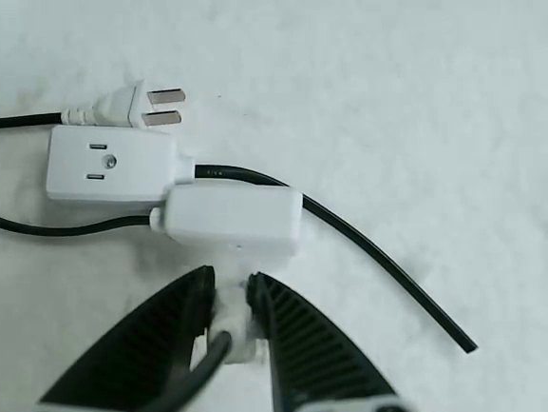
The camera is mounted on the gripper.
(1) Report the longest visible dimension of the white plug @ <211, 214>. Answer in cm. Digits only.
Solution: 5.6
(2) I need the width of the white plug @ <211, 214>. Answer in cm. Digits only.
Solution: 2.4
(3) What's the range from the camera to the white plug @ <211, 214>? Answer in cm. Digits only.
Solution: 15.0
